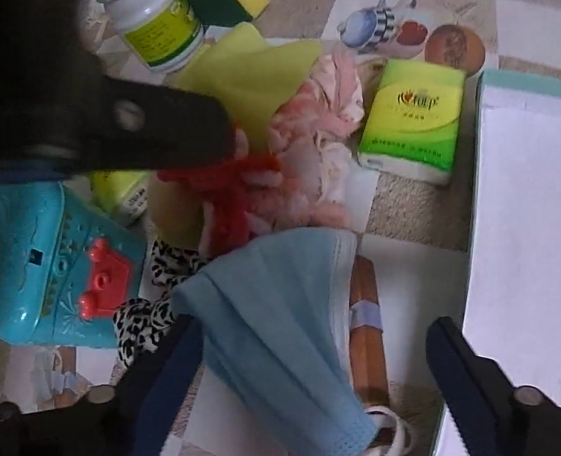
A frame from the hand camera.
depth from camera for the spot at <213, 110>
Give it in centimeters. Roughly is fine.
9
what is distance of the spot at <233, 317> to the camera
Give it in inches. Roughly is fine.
5
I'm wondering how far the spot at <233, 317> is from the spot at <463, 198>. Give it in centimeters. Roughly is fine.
13
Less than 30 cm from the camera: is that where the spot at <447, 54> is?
Yes.
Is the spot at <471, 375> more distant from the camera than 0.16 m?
No.
